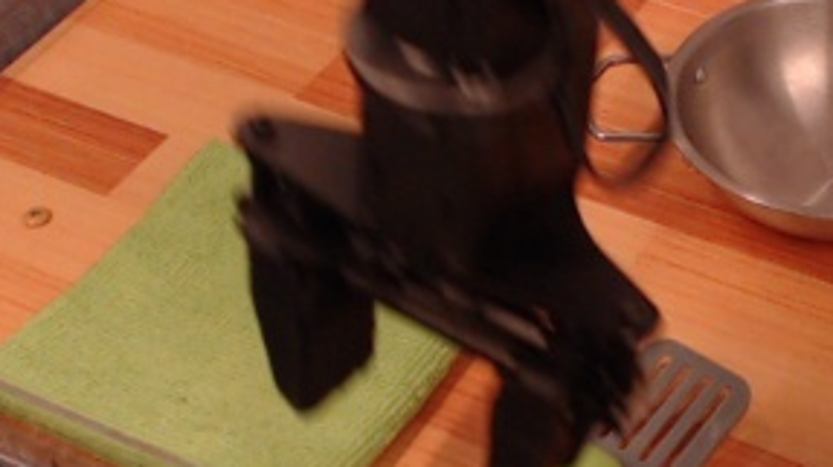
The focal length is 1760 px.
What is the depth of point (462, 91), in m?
0.320
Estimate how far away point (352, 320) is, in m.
0.407
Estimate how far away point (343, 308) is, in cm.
40.1
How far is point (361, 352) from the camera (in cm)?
41.7
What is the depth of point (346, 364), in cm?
41.3
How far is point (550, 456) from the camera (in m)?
0.365
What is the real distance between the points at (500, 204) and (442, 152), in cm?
2.1
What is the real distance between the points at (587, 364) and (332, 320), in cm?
7.3
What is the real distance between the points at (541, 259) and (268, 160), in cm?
6.4
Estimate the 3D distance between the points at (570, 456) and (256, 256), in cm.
8.2
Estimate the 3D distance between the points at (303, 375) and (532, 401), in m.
0.069
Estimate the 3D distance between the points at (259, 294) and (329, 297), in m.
0.017
